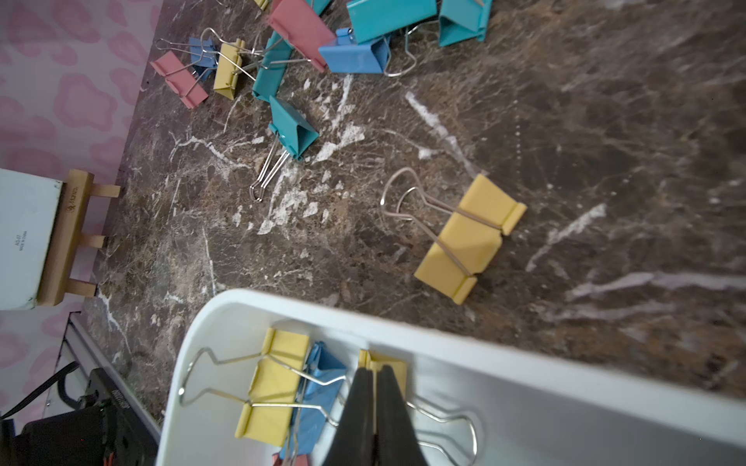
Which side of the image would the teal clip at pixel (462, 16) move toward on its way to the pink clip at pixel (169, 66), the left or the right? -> left
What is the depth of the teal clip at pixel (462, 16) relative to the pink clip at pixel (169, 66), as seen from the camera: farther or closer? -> closer
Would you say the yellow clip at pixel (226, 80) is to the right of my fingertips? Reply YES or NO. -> NO
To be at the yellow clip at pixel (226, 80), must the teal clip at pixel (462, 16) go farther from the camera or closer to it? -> farther
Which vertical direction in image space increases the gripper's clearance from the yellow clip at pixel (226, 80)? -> down
